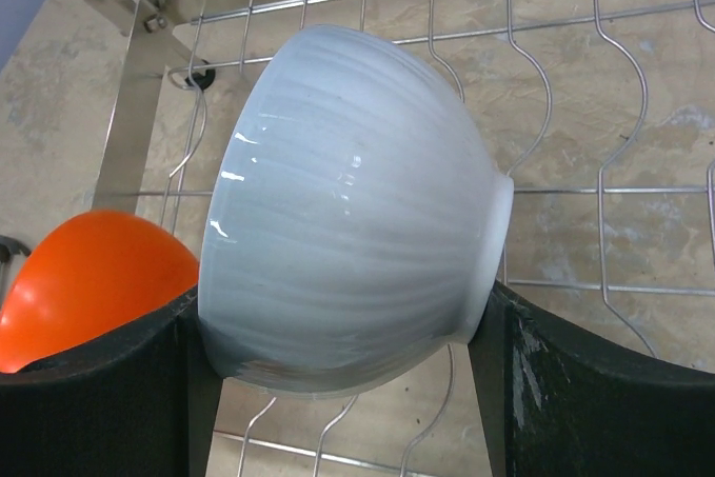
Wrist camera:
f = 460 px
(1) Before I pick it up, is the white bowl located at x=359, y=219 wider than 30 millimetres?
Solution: Yes
